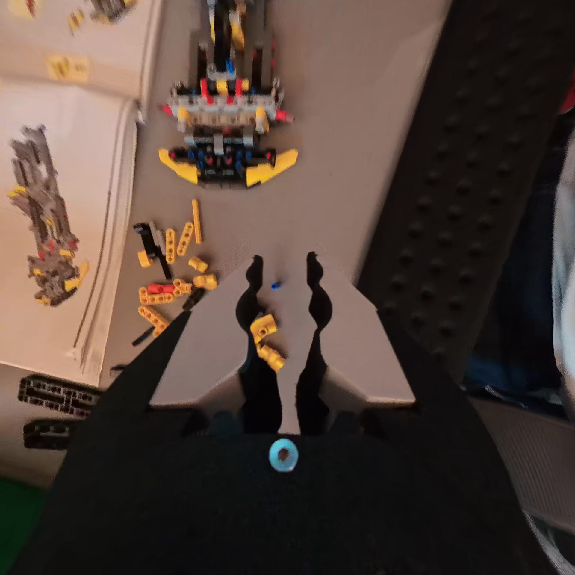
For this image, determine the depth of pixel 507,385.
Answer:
301 millimeters
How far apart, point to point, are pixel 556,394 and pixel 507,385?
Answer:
53 millimeters
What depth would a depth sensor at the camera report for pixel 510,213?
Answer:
181 millimeters
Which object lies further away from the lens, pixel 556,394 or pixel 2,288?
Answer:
Pixel 556,394
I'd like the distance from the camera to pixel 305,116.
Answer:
213 millimeters
